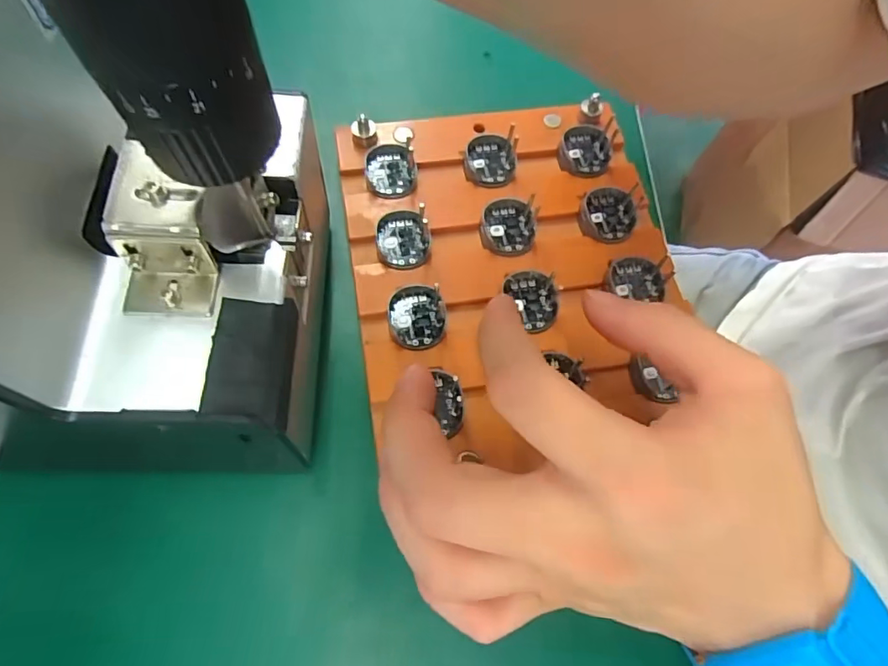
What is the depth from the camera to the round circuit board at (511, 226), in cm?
25.4
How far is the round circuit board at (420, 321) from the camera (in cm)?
23.4
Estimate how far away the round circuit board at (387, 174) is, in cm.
26.3
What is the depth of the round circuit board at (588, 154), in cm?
27.5
